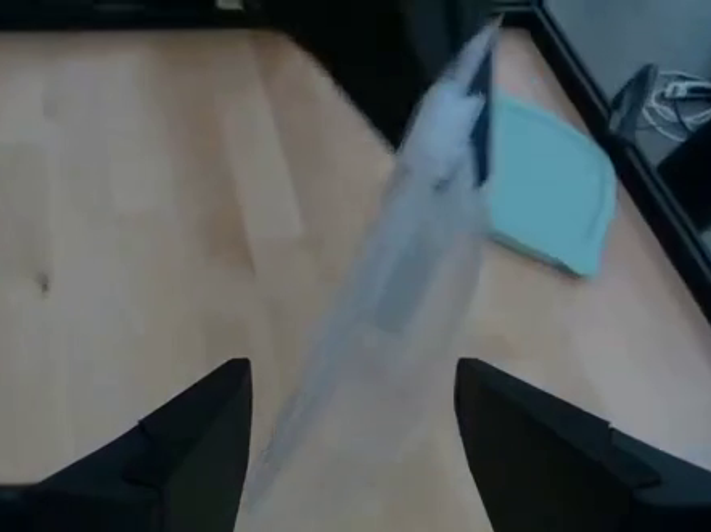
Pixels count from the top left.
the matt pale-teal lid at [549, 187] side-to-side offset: Right 20 centimeters.
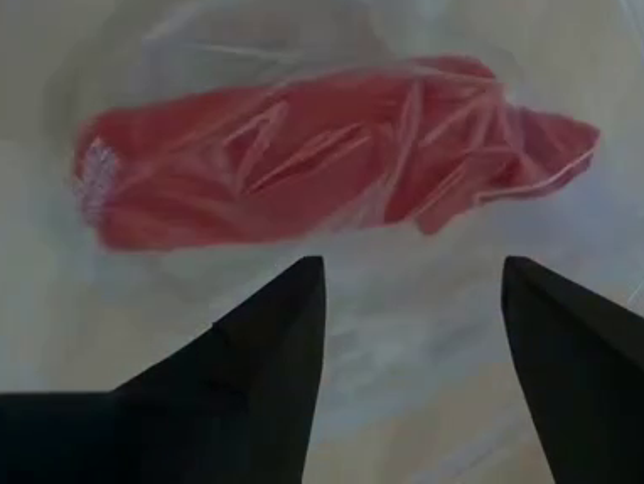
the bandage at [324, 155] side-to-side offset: Left 2 centimeters.
